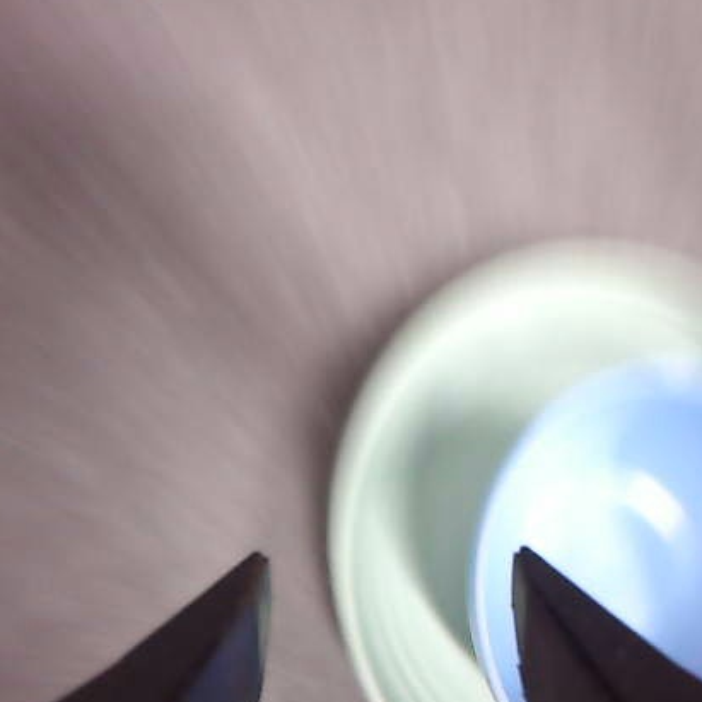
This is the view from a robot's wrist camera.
the bowl at <672, 557> left-right relation to gripper - right
camera-to-bowl at <672, 557> distance - 29.1 centimetres
